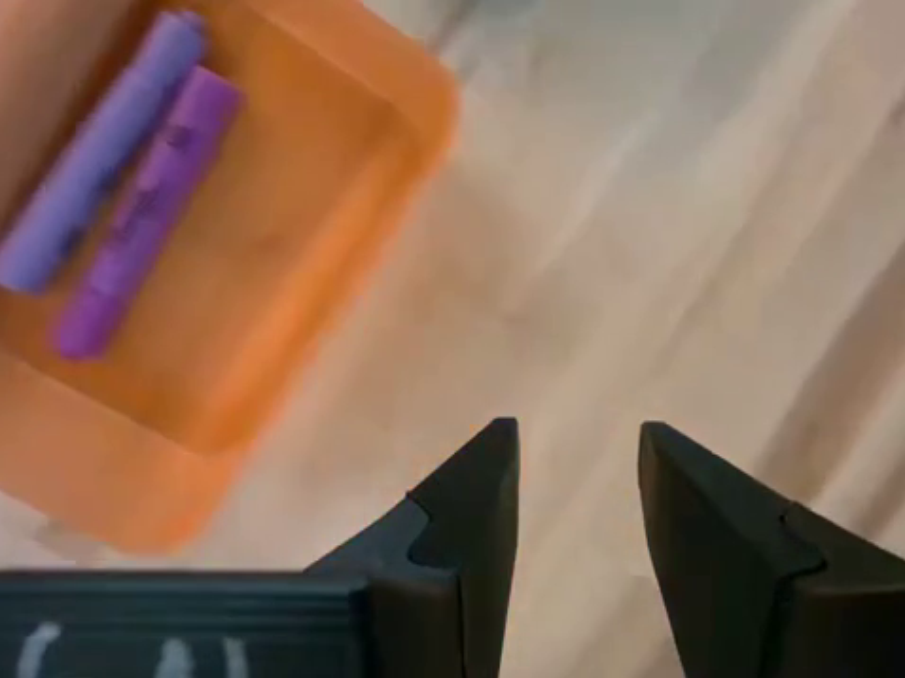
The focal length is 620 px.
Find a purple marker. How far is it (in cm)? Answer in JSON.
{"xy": [182, 150], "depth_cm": 23.3}
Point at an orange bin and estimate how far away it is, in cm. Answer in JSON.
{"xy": [106, 438], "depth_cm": 25.0}
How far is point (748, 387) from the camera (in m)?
0.296
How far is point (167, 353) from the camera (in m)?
0.253
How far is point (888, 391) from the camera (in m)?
0.308
